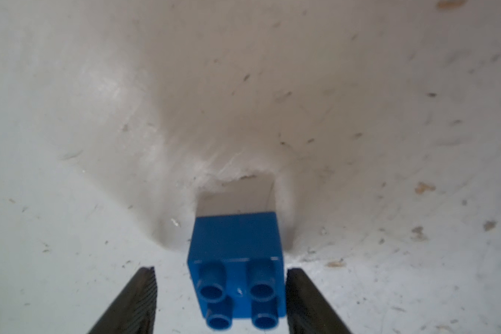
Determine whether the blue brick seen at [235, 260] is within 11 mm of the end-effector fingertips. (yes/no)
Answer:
no
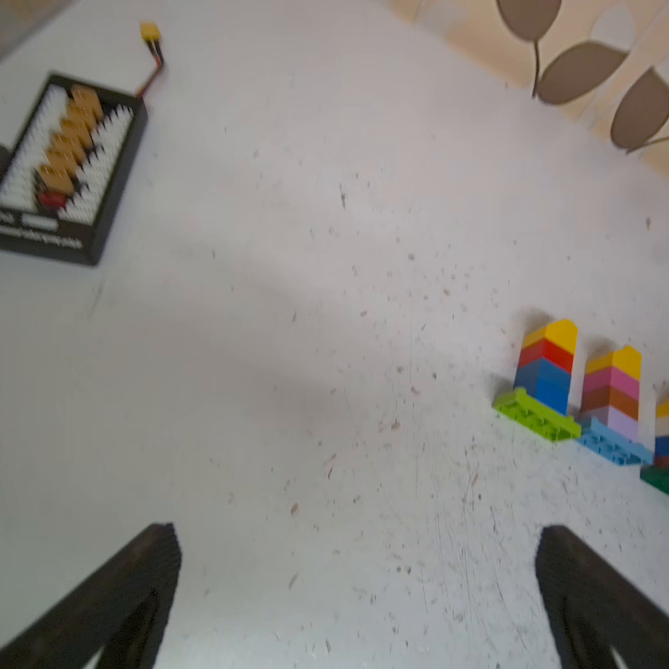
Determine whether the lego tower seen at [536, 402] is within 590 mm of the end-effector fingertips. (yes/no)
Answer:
yes
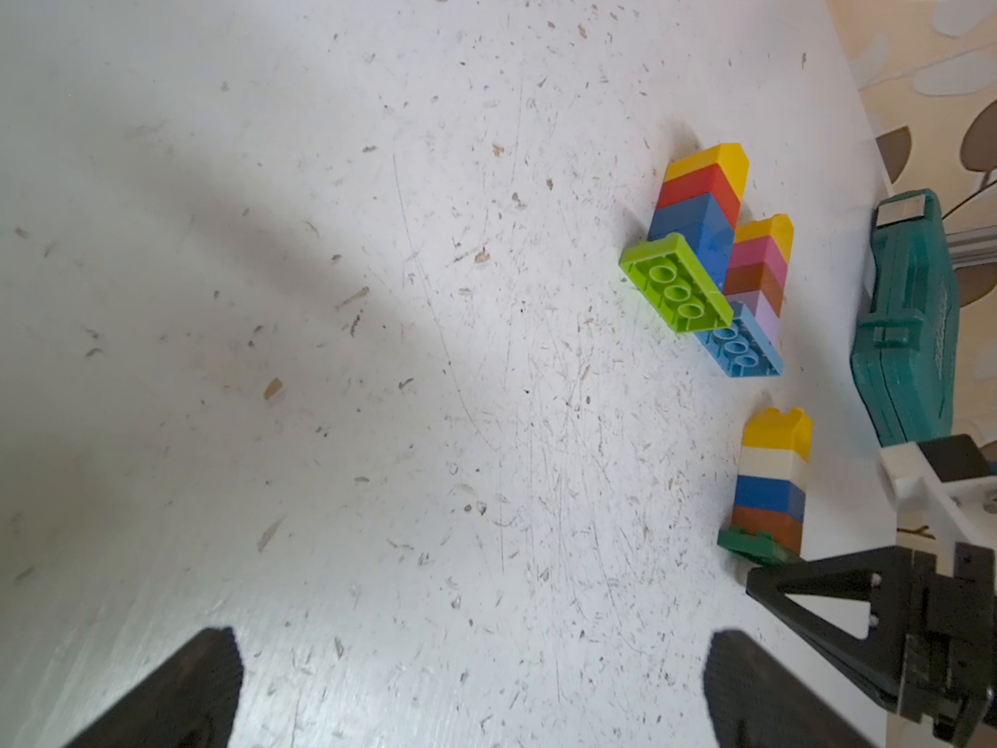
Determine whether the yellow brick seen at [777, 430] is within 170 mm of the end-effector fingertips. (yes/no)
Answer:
no
